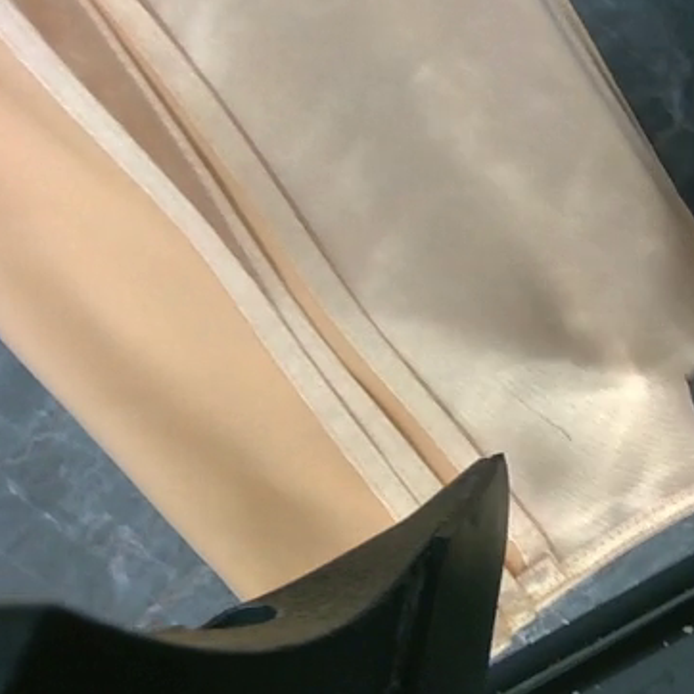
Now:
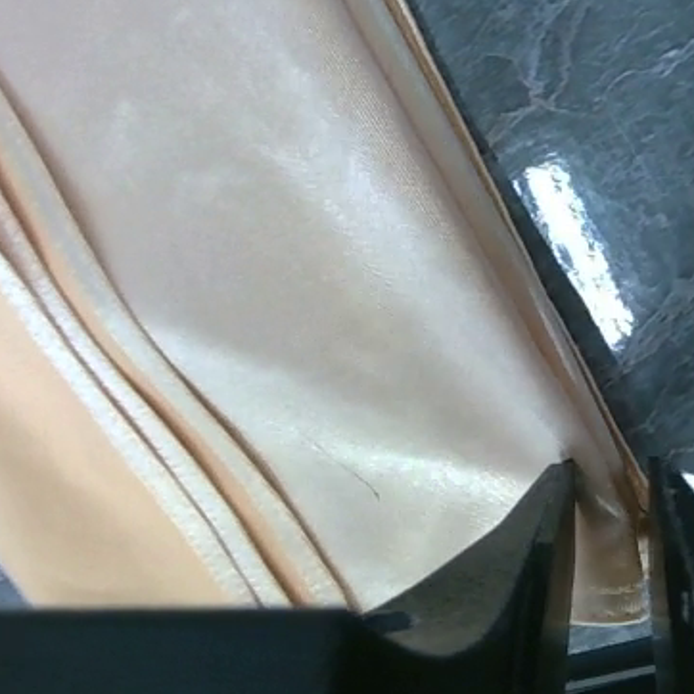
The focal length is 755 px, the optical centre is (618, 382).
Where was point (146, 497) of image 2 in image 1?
[345, 486]
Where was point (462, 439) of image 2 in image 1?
[634, 374]
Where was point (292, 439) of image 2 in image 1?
[489, 404]
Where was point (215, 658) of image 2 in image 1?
on the gripper
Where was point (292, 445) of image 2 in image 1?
[488, 409]
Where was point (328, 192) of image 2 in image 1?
[530, 198]
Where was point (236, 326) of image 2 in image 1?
[445, 314]
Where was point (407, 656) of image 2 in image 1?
on the gripper
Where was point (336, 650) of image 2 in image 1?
on the gripper
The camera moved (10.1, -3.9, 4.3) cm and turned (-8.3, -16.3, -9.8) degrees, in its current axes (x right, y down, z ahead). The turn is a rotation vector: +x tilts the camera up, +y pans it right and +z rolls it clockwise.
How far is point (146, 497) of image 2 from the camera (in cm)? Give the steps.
Same point in image 1: (345, 486)
Lens distortion: small
Without the rotation = (345, 486) rotated by (8.3, 16.3, 9.8) degrees = (567, 346)
Shift in x = 567 - 146 = 421 px
Pixels from centre = 567 - 618 = -51 px
Depth = (focal length · move right - pixels from centre · move ahead) / shift = (755 · 10.1 - (-51) · 4.3) / 421 = (7625.5 - (-219.3)) / 421 = 7844.8 / 421 = 18.6 cm
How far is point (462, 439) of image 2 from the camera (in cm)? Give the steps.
Same point in image 1: (634, 374)
Lens distortion: small
Without the rotation = (634, 374) rotated by (8.3, 16.3, 9.8) degrees = (868, 283)
Shift in x = 868 - 462 = 406 px
Pixels from centre = 868 - 618 = 250 px
Depth = (focal length · move right - pixels from centre · move ahead) / shift = (755 · 10.1 - 250 · 4.3) / 406 = (7625.5 - 1075) / 406 = 6550.5 / 406 = 16.1 cm
